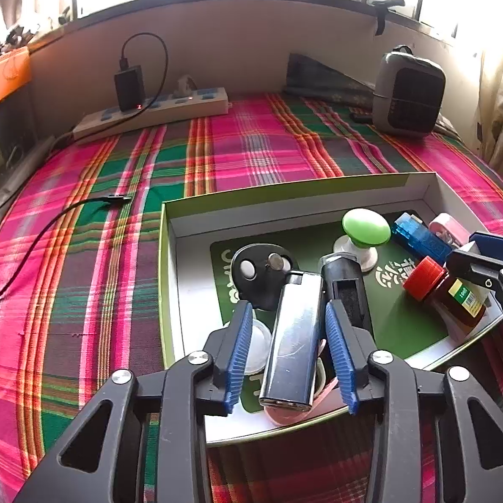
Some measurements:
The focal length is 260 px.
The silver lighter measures 0.8 inches across.
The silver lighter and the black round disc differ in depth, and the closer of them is the silver lighter.
